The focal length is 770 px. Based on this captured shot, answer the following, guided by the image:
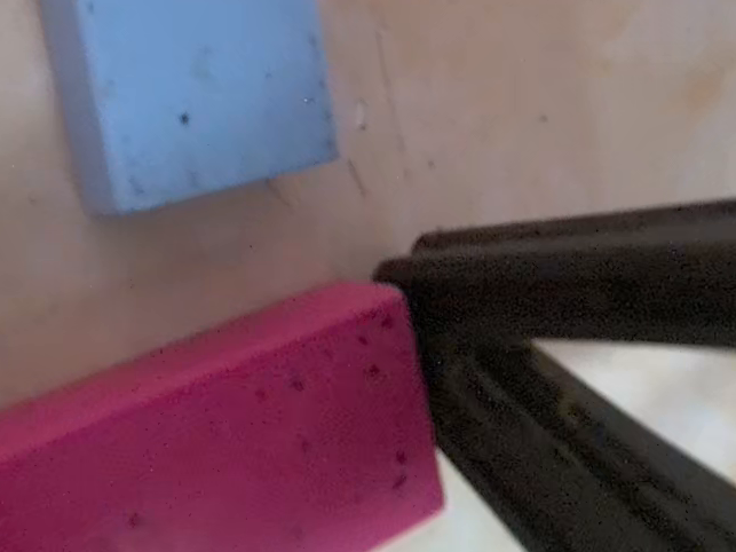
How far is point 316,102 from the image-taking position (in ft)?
0.293

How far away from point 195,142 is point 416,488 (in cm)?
4.9

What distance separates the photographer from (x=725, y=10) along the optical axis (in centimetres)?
15.9

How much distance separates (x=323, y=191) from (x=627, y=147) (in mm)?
62

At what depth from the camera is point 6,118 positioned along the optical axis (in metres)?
0.081

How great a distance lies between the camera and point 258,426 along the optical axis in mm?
86

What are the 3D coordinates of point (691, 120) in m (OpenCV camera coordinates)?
(0.055, -0.026, 0.155)

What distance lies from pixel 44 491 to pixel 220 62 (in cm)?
4.6

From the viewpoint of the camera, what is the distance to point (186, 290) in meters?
0.096

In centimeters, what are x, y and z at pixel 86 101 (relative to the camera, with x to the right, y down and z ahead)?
(-3.0, -1.7, 7.6)

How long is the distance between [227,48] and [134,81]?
1.1 cm

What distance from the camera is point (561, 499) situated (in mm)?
93

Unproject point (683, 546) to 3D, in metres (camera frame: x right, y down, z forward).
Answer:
(0.028, 0.024, 0.084)

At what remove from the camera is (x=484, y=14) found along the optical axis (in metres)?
0.124

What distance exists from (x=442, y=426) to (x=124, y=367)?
0.041m

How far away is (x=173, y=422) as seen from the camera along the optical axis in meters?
0.080

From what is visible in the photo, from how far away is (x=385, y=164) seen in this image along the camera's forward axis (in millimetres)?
114

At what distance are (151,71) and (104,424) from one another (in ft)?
0.113
